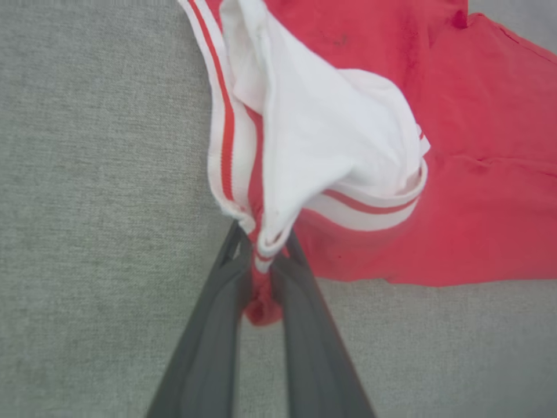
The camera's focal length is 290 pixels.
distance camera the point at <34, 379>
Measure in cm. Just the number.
12.3
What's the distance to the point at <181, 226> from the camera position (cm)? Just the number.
14.7
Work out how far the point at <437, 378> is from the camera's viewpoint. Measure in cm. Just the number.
18.8
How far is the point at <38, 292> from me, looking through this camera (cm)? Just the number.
12.6
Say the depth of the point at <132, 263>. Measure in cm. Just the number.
13.9
